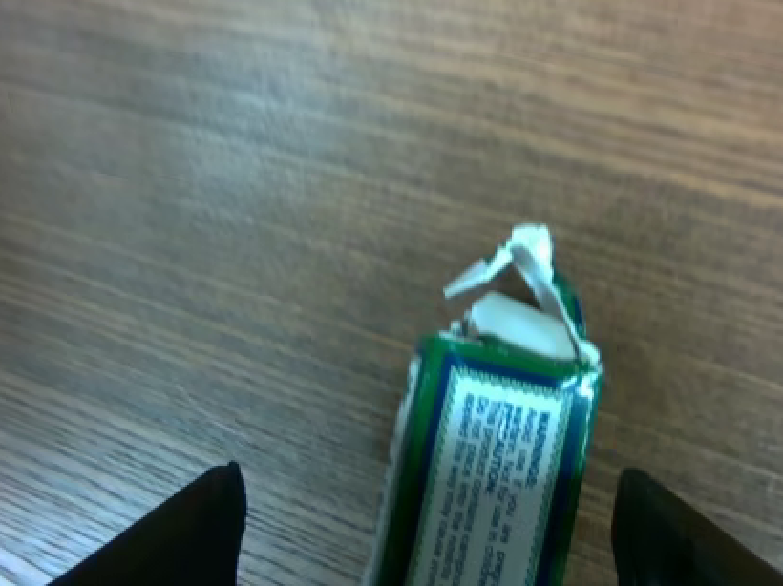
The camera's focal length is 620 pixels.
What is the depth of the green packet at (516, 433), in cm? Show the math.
Actual size ≈ 2.8 cm
Edge pixels: (399, 409), (588, 449)
Size in the image = √((588 - 399)² + (449 - 409)²) = 193 px
Depth = focal length · actual size / size in the image = 620 · 2.8 / 193 = 9.0 cm
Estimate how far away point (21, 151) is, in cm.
15.1
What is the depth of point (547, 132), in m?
0.126
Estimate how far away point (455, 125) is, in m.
0.130
